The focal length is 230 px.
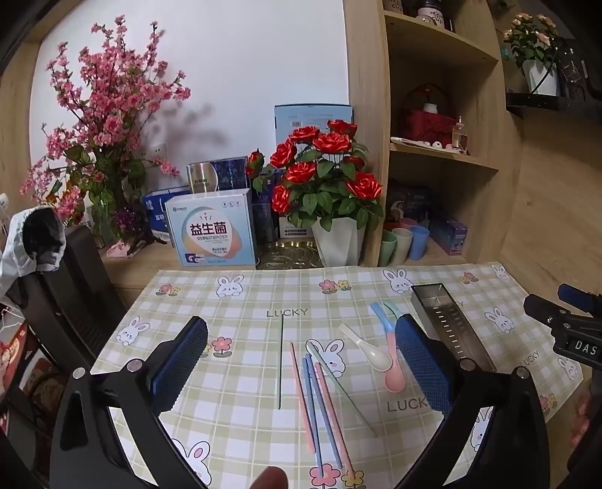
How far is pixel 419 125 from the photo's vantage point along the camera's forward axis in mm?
632

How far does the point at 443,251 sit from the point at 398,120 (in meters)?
0.523

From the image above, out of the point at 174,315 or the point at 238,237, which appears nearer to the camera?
the point at 174,315

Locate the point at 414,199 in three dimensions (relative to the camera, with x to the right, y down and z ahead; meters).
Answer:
(0.459, -0.203, 0.826)

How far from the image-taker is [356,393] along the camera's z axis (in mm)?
323

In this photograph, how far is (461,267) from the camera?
0.634 m

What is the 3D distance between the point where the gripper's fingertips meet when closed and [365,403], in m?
0.296

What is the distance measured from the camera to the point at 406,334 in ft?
0.311

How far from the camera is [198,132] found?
2.586 feet

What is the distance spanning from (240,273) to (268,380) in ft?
1.165

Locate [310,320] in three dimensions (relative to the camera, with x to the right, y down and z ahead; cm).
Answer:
(2.4, 15.2, 48.4)

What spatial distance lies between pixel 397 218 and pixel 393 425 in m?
0.692

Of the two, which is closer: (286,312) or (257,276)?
(286,312)

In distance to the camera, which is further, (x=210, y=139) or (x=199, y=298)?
(x=210, y=139)

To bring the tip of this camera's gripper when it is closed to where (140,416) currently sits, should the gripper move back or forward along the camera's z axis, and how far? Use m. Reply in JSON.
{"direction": "back", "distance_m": 0.088}

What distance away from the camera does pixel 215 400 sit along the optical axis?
311 mm

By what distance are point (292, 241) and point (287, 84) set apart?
23.97 inches

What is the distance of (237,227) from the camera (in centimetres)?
67.7

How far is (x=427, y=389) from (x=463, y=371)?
0.056 feet

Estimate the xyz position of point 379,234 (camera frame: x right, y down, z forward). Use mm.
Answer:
(215, -41, 591)

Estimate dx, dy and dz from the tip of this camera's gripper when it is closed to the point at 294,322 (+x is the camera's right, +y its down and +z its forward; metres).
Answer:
(-0.009, 0.121, 0.350)

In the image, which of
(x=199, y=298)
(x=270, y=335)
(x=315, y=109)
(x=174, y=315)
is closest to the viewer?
(x=270, y=335)

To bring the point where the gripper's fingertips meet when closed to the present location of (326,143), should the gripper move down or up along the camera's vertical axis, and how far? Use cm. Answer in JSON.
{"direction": "up", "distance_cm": 25.3}

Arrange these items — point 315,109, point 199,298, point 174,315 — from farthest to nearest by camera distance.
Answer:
point 315,109 → point 199,298 → point 174,315

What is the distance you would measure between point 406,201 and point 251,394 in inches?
29.91

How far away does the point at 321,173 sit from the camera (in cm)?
45.8

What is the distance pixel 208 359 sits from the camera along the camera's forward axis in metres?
0.388
